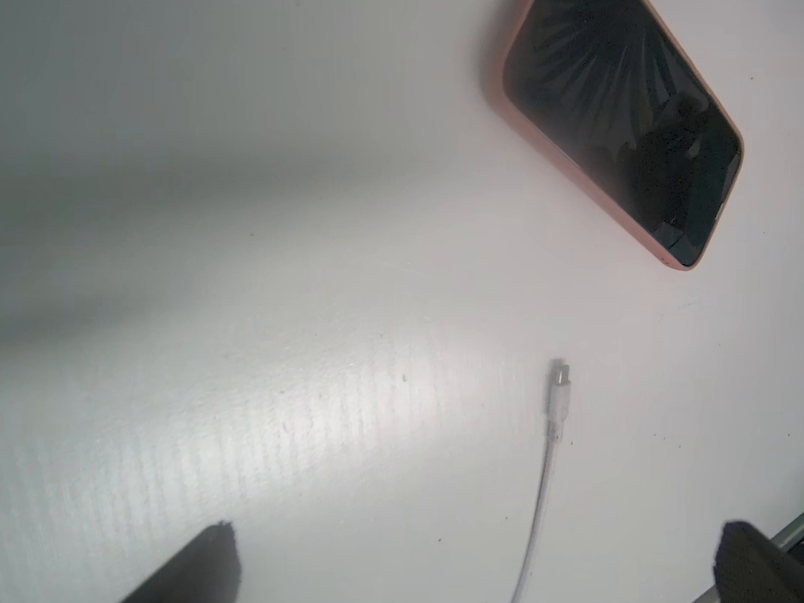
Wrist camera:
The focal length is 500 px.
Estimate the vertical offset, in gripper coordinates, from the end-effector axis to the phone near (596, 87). 57 mm up
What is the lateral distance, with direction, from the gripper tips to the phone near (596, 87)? 48 mm to the right
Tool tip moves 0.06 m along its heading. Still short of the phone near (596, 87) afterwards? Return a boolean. true
